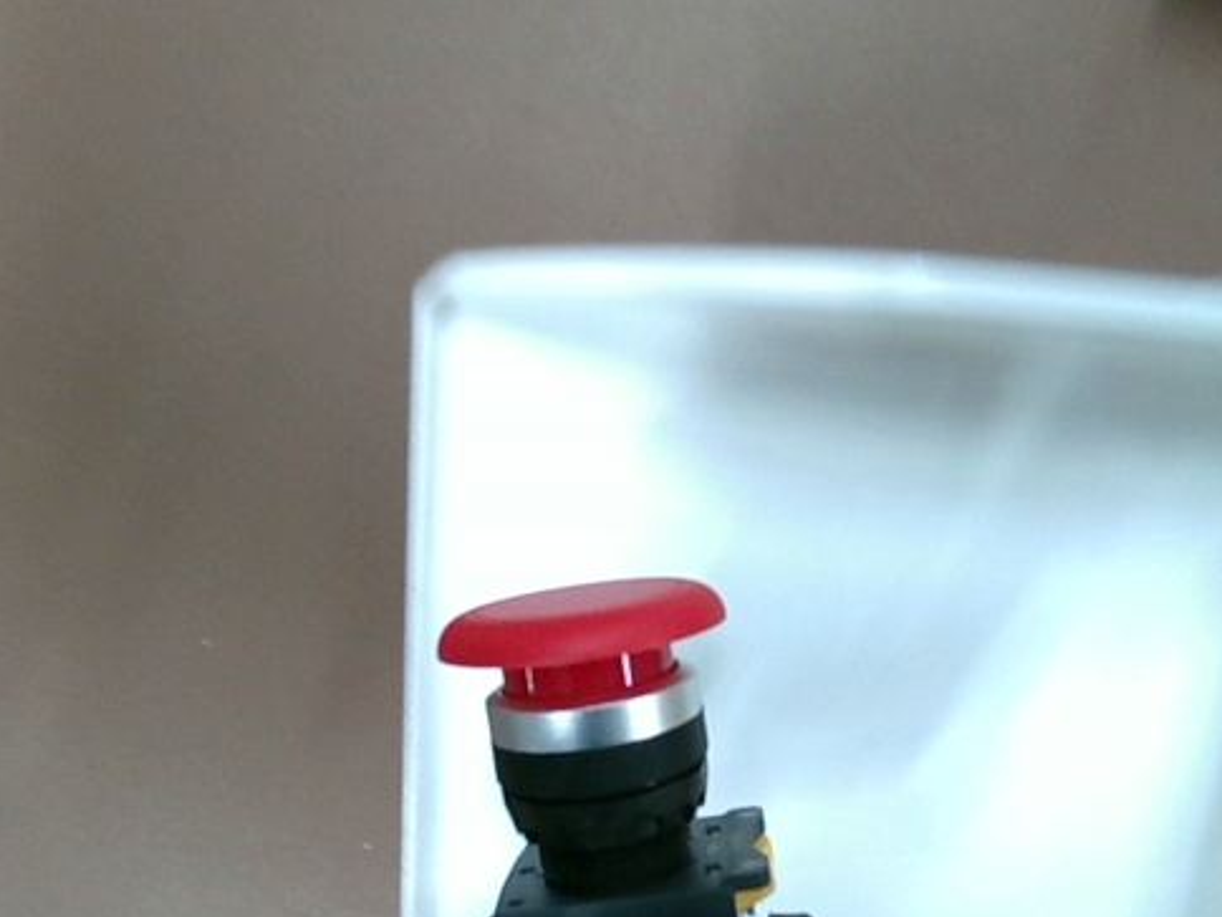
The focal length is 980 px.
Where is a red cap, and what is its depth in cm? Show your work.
Pixel: (589, 630)
Edge pixels: (449, 662), (702, 630)
Size in pixels = sqrt((702 - 449)^2 + (662 - 630)^2) = 255 px
Physical size ≈ 3.5 cm
Distance = focal length * physical size / size in pixels = 980 * 3.5 / 255 = 13.5 cm
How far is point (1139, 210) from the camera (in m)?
0.32
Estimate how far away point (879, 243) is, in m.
0.32
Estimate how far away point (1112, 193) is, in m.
0.32
